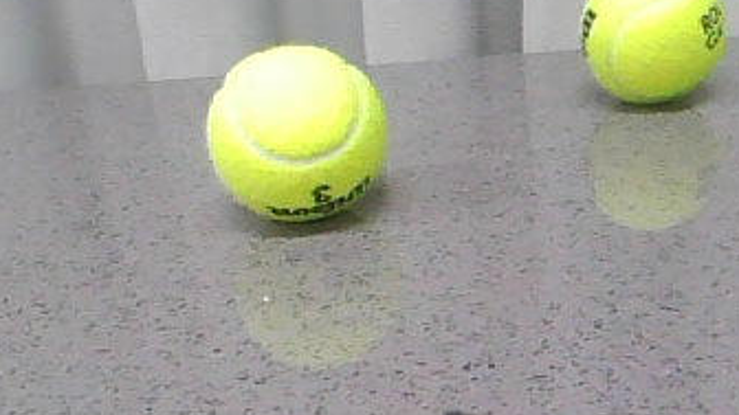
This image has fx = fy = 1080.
### Estimate the ball @ column 295, row 121's real width, not how big it looks in the image. Round it. Tell me briefly.
Side to side, the width of the ball @ column 295, row 121 is about 7 cm.

### What's the distance to the ball @ column 295, row 121 from the camera position? Round it. Tell me briefly.
The ball @ column 295, row 121 is at a depth of 39 cm.

